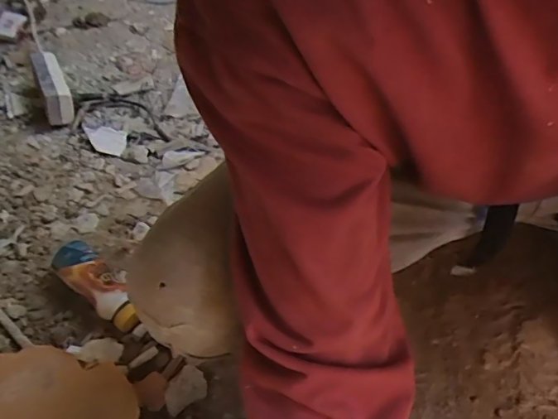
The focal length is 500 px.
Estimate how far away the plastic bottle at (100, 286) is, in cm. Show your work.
Opposite edges: (60, 247), (137, 325)
True size ≈ 13.7 cm
Apparent size = √((137 − 60)² + (325 − 247)²) = 110 px
Distance = focal length × true size ÷ apparent size = 500 × 13.7 ÷ 110 = 62.3 cm
